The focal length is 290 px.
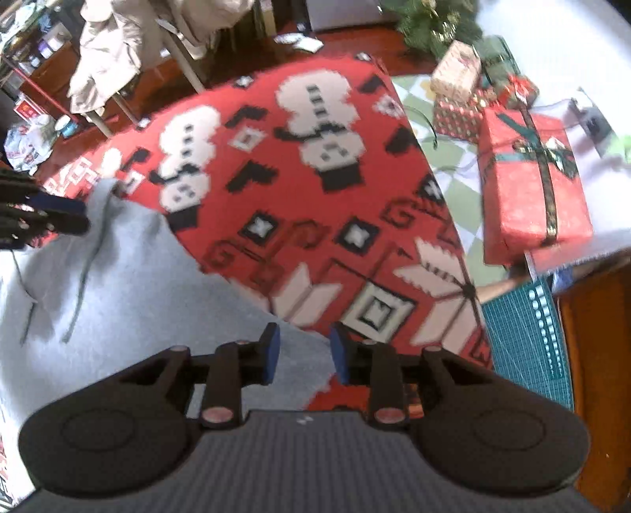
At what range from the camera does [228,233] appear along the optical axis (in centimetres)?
21.0

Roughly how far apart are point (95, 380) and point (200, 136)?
244 millimetres

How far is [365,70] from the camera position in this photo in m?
0.238

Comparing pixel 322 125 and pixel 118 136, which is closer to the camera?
pixel 322 125

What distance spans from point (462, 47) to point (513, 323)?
2.640 ft

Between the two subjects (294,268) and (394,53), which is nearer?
(294,268)

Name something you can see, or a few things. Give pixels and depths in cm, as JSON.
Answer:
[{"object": "wrapped red gift box", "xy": [532, 186], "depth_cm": 45.2}]

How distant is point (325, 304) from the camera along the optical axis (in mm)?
182

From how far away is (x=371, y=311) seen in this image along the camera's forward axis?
6.90 inches

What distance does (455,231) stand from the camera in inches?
7.06

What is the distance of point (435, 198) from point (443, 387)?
158 mm

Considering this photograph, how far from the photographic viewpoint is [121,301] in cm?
20.5

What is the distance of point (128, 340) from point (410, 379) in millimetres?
206

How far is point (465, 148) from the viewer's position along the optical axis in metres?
0.731

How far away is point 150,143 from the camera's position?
0.263 metres

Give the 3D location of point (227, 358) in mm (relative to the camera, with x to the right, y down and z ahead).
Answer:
(-24, 29, 82)

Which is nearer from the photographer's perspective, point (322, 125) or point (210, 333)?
point (210, 333)

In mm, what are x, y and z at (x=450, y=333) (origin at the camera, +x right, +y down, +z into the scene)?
(89, 45, 161)
